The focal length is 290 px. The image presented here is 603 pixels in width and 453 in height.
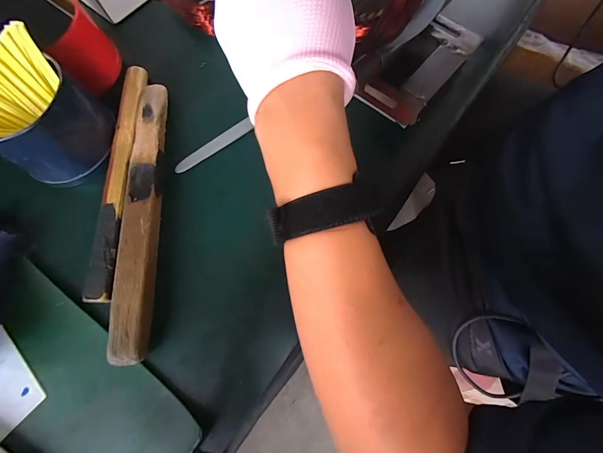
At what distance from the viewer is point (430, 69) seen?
0.934ft

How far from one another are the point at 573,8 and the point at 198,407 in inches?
53.46

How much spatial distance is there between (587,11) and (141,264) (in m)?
1.344

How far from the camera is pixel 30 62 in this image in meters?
0.263

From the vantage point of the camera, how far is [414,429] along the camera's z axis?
140 millimetres

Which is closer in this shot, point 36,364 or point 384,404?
point 384,404

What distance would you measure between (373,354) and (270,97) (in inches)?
5.92

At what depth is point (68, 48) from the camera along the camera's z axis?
286 millimetres

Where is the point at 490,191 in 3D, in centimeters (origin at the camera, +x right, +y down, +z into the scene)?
(24.1, -4.5, 37.3)

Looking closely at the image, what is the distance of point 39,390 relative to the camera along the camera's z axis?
245 millimetres

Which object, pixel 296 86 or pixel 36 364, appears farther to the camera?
pixel 36 364

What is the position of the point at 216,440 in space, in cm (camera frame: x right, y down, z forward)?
(-6.5, 16.4, 22.4)

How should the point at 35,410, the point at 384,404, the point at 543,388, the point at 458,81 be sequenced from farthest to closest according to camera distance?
1. the point at 543,388
2. the point at 458,81
3. the point at 35,410
4. the point at 384,404

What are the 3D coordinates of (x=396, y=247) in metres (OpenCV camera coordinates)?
(0.131, 0.030, 0.402)

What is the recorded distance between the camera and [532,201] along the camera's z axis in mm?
250

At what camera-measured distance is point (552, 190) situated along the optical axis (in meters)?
0.224

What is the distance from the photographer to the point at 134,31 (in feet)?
1.257

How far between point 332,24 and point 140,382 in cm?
29.3

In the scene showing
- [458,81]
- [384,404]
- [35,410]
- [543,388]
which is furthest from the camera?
[543,388]

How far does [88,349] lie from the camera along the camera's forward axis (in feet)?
0.817

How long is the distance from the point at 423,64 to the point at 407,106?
0.052 m

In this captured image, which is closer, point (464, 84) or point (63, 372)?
point (63, 372)

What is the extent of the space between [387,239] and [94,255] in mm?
337
